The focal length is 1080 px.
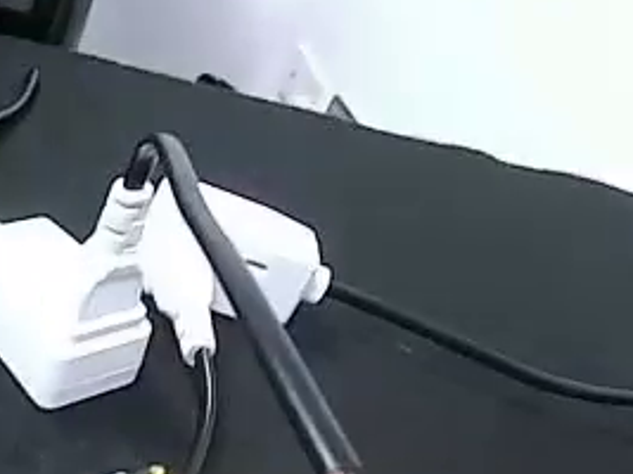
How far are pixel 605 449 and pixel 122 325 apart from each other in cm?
16.2

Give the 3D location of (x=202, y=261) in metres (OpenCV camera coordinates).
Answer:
(-0.030, 0.007, 0.283)

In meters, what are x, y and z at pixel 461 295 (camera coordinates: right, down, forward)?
(0.049, 0.020, 0.374)

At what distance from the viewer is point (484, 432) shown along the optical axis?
313 millimetres

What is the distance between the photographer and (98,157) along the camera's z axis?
35.1cm

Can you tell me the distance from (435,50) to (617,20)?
31.4 cm

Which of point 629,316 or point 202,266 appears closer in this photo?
point 202,266

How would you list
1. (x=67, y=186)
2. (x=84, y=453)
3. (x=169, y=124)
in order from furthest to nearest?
(x=169, y=124) → (x=67, y=186) → (x=84, y=453)

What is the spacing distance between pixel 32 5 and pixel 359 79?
23.16 inches

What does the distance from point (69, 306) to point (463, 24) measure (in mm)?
1181

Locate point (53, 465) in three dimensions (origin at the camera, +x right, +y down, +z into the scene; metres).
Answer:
(-0.058, 0.051, 0.231)

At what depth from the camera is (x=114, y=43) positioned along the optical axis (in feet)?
6.12

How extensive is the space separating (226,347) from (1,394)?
71 millimetres

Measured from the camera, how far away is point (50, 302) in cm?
24.1

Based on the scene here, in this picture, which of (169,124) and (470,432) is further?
(169,124)

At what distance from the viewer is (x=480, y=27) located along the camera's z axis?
1.33m

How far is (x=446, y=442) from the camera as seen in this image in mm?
300

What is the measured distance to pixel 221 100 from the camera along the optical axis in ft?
1.40

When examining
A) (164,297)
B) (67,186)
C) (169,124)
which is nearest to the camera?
(164,297)

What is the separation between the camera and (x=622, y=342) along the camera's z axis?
39.5 centimetres

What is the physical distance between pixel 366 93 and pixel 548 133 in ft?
1.30

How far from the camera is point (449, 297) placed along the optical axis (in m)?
0.37
